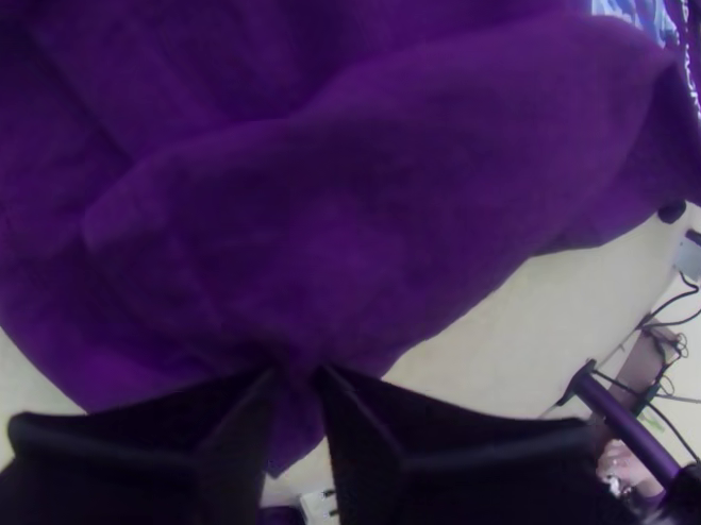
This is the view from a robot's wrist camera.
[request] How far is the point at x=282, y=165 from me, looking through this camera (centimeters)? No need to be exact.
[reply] I'd estimate 9cm.
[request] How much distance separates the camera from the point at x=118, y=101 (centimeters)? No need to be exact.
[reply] The depth is 7cm.
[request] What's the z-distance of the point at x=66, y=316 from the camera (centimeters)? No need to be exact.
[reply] 8cm or so.
